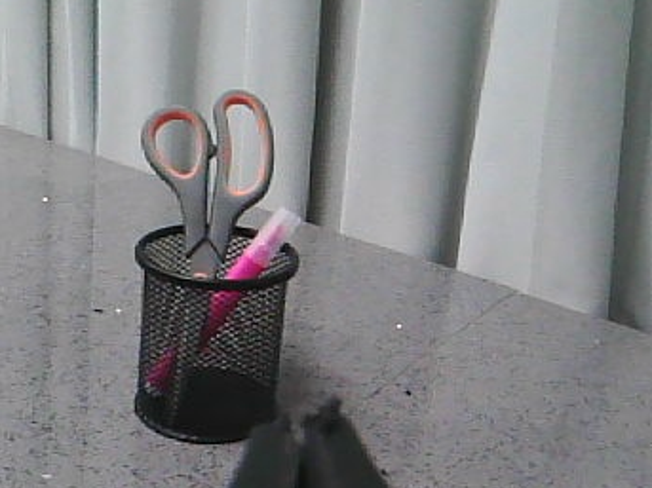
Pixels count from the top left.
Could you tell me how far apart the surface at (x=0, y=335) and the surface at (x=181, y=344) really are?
16.3 centimetres
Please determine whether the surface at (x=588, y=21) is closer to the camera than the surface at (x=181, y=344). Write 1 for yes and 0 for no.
0
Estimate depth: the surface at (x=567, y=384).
63.7 centimetres
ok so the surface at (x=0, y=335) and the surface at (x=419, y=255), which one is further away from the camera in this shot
the surface at (x=419, y=255)
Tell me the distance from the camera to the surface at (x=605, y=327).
73.2 centimetres
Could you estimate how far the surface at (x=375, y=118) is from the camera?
78.6 centimetres
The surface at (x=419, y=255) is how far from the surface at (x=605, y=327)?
16.4 centimetres
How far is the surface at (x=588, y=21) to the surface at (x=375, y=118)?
19.1 centimetres
